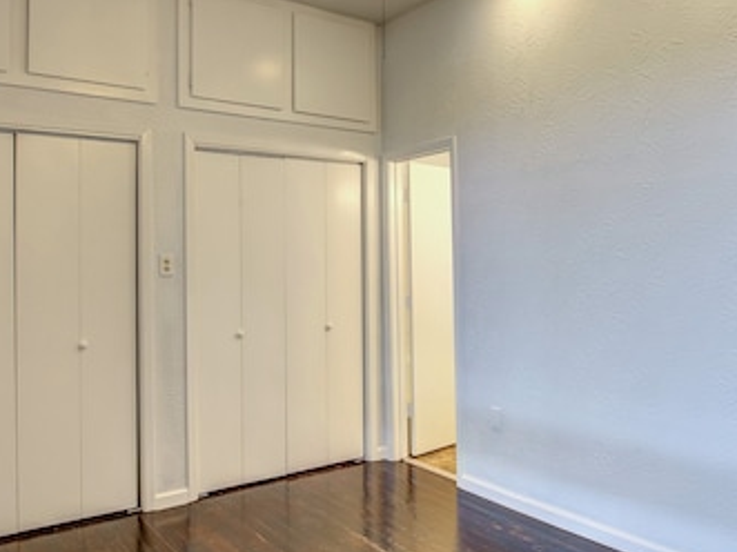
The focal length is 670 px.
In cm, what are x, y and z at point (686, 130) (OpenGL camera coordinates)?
(128, 59, -266)

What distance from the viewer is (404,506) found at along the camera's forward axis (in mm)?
3538

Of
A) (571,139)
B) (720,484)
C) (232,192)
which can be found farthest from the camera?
(232,192)

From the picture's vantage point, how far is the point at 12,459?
127 inches

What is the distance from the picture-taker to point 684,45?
8.71ft

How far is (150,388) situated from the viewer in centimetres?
351

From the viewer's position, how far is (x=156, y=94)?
349 centimetres

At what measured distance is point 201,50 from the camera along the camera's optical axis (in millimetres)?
3624

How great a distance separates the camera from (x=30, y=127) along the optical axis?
318 cm

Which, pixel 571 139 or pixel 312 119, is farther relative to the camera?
pixel 312 119

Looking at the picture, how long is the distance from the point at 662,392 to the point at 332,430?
6.86 feet

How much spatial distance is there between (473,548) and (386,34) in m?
3.05

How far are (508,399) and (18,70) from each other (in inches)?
112

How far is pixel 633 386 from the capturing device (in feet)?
9.46

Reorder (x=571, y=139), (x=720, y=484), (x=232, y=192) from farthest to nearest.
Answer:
(x=232, y=192) > (x=571, y=139) > (x=720, y=484)

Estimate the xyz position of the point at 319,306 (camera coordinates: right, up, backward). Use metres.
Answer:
(-0.30, -0.18, -4.15)

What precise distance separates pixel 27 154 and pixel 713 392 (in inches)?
126

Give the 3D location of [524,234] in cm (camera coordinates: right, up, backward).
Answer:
(78, 21, -336)

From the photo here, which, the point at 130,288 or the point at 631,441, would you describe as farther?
the point at 130,288

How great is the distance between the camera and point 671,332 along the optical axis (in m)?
2.73

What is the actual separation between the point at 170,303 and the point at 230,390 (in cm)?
63

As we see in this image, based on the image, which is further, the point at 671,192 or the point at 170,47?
the point at 170,47

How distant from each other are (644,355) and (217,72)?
2610 mm
